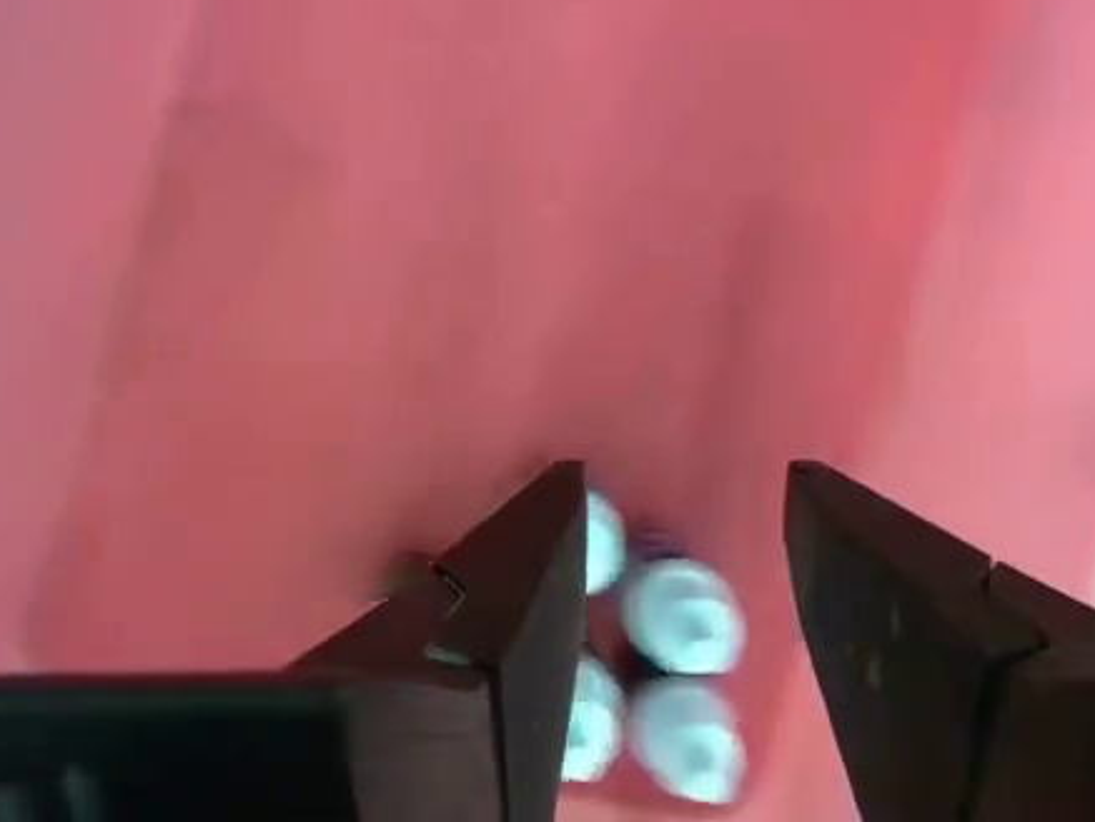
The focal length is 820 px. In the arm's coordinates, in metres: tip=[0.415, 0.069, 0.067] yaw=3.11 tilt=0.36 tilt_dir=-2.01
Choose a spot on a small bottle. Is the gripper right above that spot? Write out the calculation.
Small bottle: pixel (687, 745)
Spot straight below the gripper: (625, 447)
Gap right in the picture ≈ 0.006 m
Gap up in the picture ≈ -0.049 m
Picture right, in the arm's axes = (cos(yaw), sin(yaw)) = (cos(3.11), sin(3.11)) = (-1.000, 0.032)
Picture up, in the arm's axes = (-sin(yaw), cos(yaw)) = (-0.032, -1.000)
Move = gap right * picture right + gap up * picture up = 0.006 * (-1.000, 0.032) + (-0.049) * (-0.032, -1.000) = (-0.004, 0.049) m
Goal = tip + move = (0.415, 0.069) + (-0.004, 0.049) = (0.411, 0.118) m
Distance to move = sqrt((-0.004)^2 + 0.049^2) = 0.049 m
Lined up (within 0.02 m)? 0.049 >= 0.02, so no
